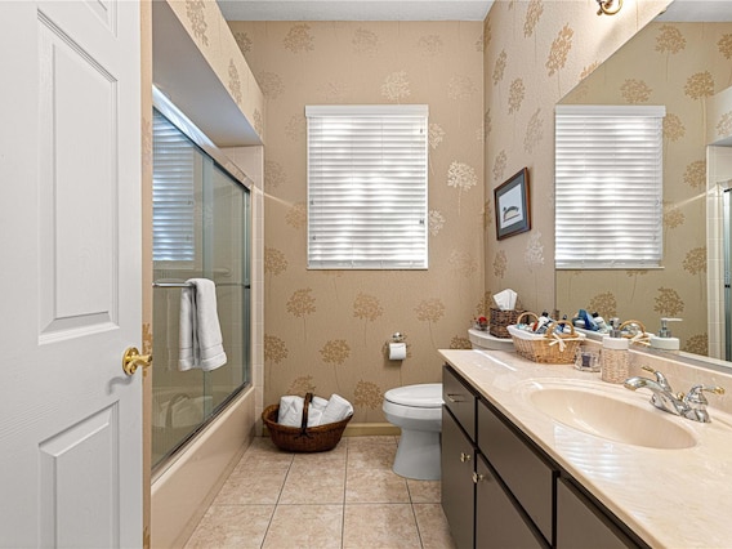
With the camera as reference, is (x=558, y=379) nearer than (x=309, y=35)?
Yes

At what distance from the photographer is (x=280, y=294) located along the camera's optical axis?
9.44ft

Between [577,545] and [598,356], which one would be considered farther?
[598,356]

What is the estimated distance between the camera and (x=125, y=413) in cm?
92

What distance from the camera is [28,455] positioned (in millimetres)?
631

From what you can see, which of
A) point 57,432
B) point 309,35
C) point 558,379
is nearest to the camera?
point 57,432

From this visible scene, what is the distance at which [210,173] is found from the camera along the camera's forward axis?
203 centimetres

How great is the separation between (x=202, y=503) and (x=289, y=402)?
85cm

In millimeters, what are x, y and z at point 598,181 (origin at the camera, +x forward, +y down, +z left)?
(1590, -350, -871)

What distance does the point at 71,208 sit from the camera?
28.8 inches

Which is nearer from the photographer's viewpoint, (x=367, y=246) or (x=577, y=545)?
(x=577, y=545)

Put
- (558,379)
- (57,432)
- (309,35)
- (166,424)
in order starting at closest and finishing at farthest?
(57,432), (558,379), (166,424), (309,35)

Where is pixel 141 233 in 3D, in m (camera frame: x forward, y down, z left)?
(1.01, -0.10, 0.55)

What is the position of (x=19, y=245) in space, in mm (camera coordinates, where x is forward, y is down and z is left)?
(614, -43, 517)

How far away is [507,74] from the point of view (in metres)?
2.50

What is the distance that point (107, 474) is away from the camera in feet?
2.79

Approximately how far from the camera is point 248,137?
2659mm

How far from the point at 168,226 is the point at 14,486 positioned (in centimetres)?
121

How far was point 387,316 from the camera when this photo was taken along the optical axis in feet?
9.49

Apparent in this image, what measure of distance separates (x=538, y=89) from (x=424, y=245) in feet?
3.82

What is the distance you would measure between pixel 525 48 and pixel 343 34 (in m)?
1.25

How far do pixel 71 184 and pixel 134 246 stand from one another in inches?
9.5

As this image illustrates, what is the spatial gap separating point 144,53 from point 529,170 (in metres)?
1.79
